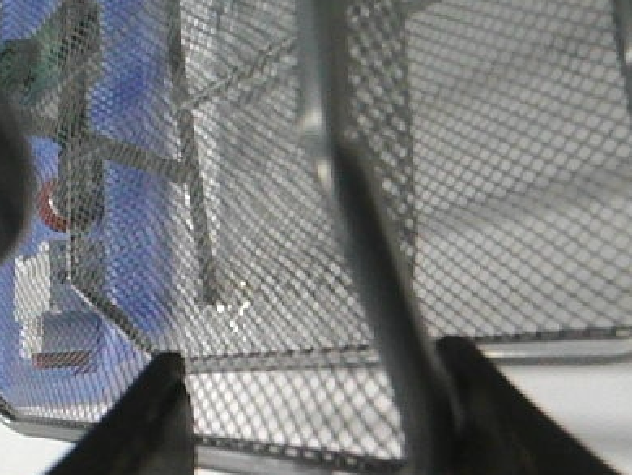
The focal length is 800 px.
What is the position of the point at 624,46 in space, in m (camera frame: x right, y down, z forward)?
(0.047, -0.029, 0.122)

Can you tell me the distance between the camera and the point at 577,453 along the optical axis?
8.4cm

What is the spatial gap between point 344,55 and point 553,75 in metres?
0.148

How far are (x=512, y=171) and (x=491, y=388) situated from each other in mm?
148

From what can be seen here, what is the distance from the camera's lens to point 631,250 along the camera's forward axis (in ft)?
0.680

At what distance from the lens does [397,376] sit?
0.094 metres

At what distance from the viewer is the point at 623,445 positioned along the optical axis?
21.0 centimetres

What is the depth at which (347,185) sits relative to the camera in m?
0.081

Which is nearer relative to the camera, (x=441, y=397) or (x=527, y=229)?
(x=441, y=397)

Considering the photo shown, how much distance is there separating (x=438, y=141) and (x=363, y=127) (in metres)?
0.162

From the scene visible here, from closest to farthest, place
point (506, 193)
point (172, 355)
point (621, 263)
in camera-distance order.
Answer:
point (172, 355) < point (621, 263) < point (506, 193)

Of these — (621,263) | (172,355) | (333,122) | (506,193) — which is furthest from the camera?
(506,193)

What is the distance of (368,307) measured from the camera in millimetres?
89

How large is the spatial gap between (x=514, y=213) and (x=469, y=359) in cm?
13.7

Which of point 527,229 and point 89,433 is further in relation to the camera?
point 527,229

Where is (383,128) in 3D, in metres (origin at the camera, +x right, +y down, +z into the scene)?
(0.022, -0.035, 0.254)

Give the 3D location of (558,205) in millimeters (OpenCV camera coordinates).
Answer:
(68, -9, 226)

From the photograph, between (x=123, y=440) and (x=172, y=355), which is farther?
(x=172, y=355)

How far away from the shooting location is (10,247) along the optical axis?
3.40 inches

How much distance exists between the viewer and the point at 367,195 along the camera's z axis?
82 millimetres

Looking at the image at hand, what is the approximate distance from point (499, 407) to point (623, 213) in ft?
0.424

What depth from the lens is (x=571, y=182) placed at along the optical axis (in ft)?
0.728

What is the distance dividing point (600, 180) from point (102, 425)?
16.3 centimetres
